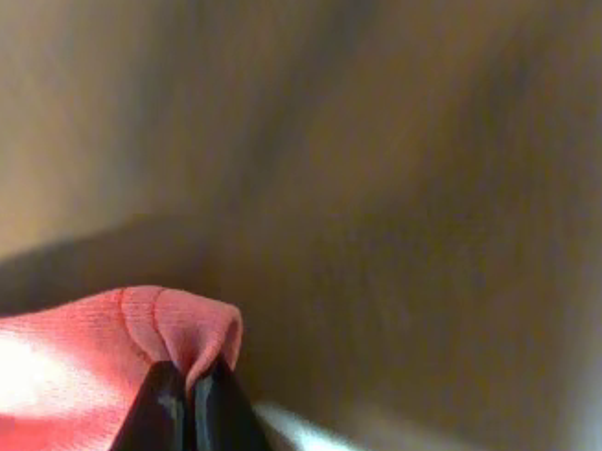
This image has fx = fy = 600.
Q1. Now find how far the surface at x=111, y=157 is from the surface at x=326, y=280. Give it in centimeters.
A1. The surface at x=326, y=280 and the surface at x=111, y=157 sit about 4.4 centimeters from each other.

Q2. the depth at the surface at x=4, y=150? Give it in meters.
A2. Measured from the camera, the surface at x=4, y=150 is 0.109 meters away.

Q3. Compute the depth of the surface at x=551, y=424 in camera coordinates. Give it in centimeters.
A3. Relative to the camera, the surface at x=551, y=424 sits at a depth of 9.6 centimeters.

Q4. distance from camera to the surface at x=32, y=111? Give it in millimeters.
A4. The surface at x=32, y=111 has a depth from the camera of 106 millimeters.

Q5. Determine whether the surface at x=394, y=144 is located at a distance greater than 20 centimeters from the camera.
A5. nope

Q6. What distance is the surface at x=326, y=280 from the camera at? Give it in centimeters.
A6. Along the camera's viewing axis, the surface at x=326, y=280 is 9.9 centimeters out.

